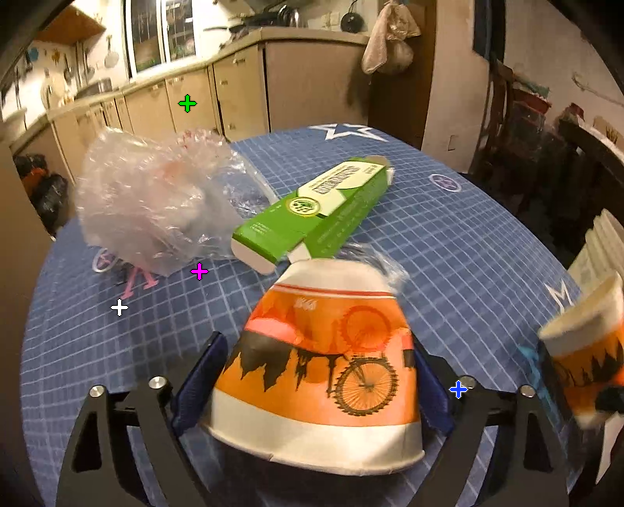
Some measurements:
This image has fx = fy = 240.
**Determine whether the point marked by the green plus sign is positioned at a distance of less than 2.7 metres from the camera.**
yes

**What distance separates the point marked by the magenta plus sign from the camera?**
0.158 metres

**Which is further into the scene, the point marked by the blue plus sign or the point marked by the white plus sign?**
the point marked by the white plus sign

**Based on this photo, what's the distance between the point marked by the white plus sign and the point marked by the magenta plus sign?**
0.074 metres

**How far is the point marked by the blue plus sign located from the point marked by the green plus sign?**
2.402 metres

